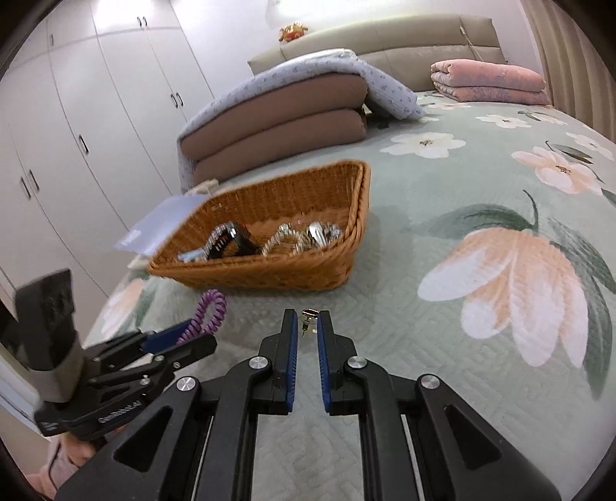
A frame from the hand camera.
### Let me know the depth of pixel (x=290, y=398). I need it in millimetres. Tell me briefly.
Roughly 70 millimetres from the viewpoint.

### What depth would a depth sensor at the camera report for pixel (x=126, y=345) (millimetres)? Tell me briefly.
Looks like 155 millimetres.

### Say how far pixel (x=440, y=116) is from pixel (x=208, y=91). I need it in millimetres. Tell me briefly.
Roughly 1969 millimetres in a straight line.

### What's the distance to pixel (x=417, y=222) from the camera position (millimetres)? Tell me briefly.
It's roughly 249 millimetres from the lens.

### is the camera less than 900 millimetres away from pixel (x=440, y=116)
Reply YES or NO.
YES

